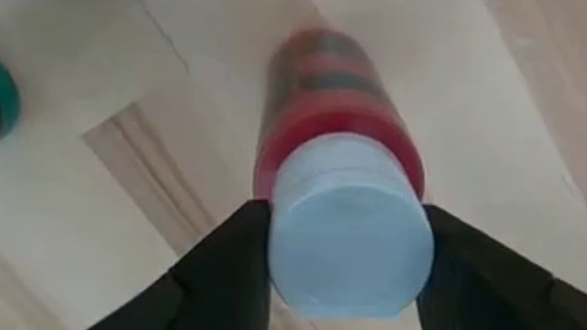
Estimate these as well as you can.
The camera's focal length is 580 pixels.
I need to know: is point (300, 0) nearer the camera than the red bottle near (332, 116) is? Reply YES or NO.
NO
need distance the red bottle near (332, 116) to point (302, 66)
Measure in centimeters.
About 3.7 centimeters
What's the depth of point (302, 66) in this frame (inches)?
About 5.7 inches
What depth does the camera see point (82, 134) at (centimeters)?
About 18.9 centimeters
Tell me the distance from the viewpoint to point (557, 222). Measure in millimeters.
About 203 millimeters
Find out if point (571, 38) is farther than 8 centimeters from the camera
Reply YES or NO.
YES
